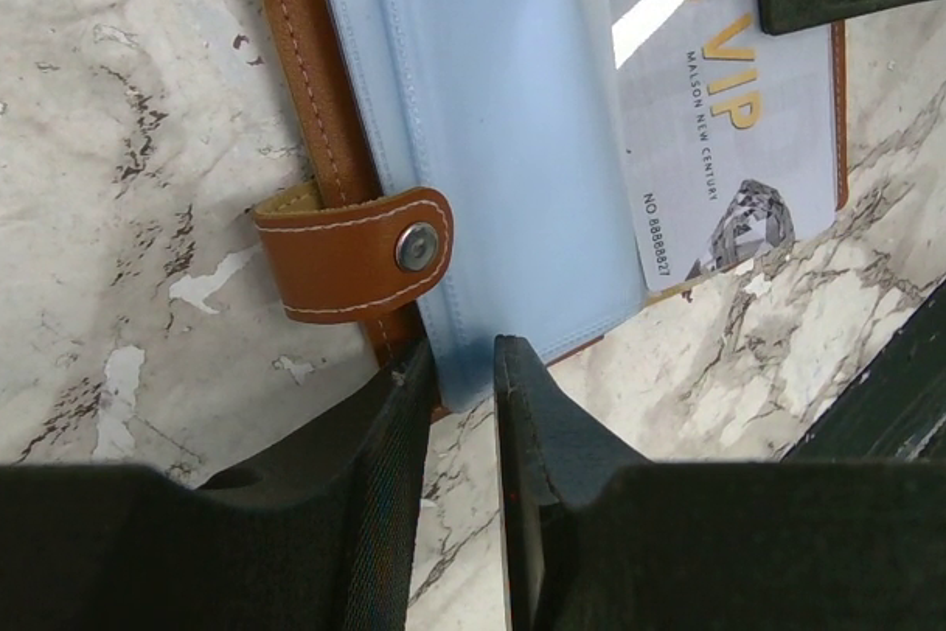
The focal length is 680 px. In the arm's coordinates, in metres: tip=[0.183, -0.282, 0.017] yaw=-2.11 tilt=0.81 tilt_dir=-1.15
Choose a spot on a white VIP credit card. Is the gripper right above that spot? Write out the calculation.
White VIP credit card: at (719, 87)
Where the gripper would land: (462, 350)
Error right in the image ≈ 0.067 m
Error up in the image ≈ 0.057 m
Image right, in the arm's axes = (cos(yaw), sin(yaw)) = (cos(-2.11), sin(-2.11)) = (-0.513, -0.858)
Image up, in the arm's axes = (-sin(yaw), cos(yaw)) = (0.858, -0.513)
Move = error right × image right + error up × image up = 0.067 × (-0.513, -0.858) + 0.057 × (0.858, -0.513) = (0.015, -0.087) m
Target = tip + move = (0.183, -0.282) + (0.015, -0.087) = (0.198, -0.369) m
Distance to move = √(0.015² + (-0.087)²) = 0.088 m
Lined up (within 0.02 m)? 0.088 ≥ 0.02, so no
